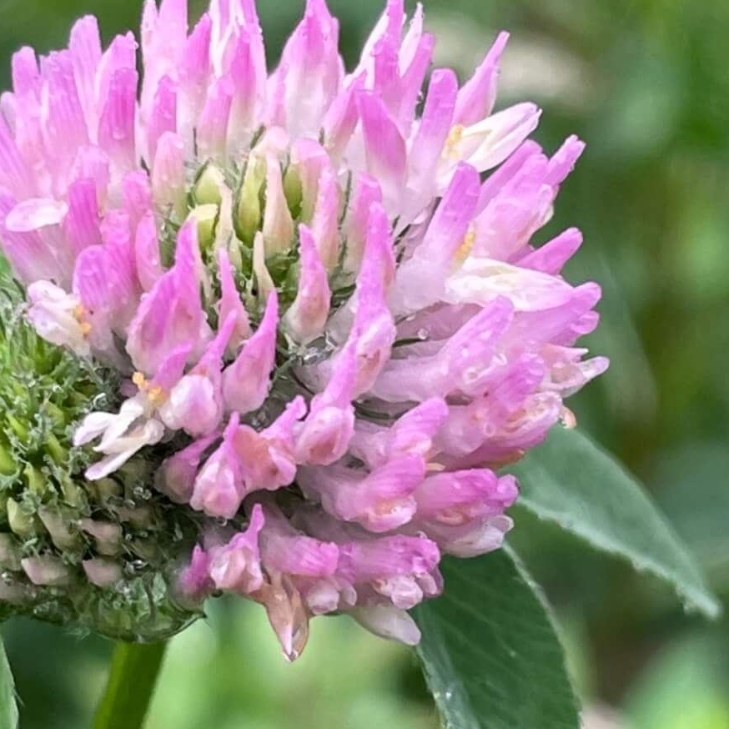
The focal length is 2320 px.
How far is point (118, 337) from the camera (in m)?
0.10
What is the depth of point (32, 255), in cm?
10.1
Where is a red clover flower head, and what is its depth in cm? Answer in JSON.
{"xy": [290, 294], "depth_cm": 10.3}
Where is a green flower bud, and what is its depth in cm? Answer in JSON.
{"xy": [24, 475], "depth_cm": 10.0}
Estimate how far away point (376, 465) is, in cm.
9.7
